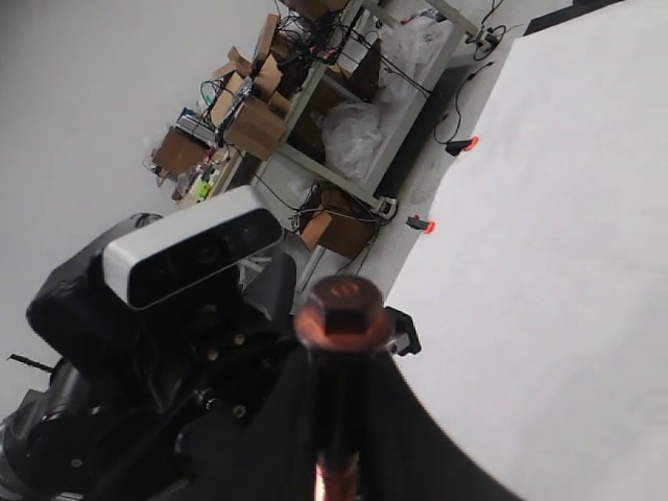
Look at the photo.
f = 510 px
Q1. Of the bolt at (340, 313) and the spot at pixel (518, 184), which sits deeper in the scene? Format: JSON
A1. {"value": "spot at pixel (518, 184)"}

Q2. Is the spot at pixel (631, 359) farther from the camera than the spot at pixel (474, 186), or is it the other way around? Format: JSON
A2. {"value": "spot at pixel (474, 186)"}

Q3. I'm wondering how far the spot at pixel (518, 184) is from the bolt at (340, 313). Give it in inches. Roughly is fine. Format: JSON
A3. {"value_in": 20}

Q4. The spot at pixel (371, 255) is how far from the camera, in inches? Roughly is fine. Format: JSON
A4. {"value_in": 91}

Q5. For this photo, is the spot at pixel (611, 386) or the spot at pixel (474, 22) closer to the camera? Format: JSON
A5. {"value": "spot at pixel (611, 386)"}

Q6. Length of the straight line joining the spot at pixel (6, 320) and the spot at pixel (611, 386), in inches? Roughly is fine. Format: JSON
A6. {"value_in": 144}

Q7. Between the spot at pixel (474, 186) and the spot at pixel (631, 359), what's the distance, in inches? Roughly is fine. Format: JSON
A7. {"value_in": 12}

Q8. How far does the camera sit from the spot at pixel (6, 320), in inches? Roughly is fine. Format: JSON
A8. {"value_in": 126}

